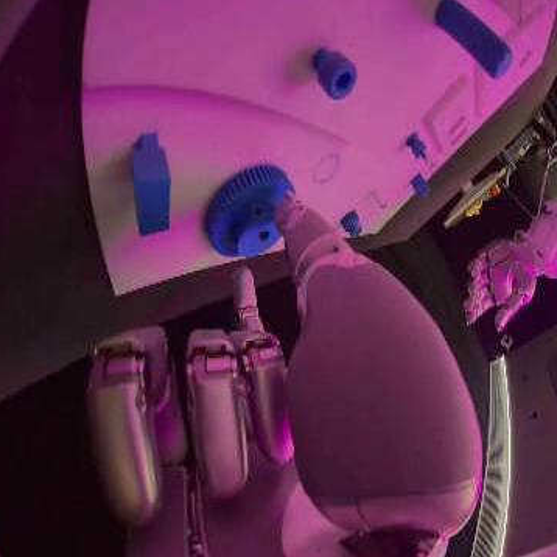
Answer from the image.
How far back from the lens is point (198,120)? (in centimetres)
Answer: 7.7
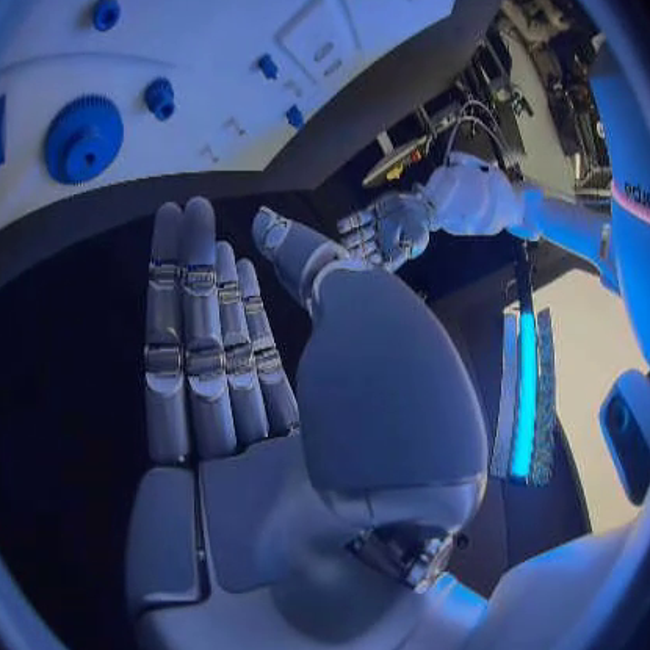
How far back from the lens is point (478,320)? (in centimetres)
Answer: 202.9
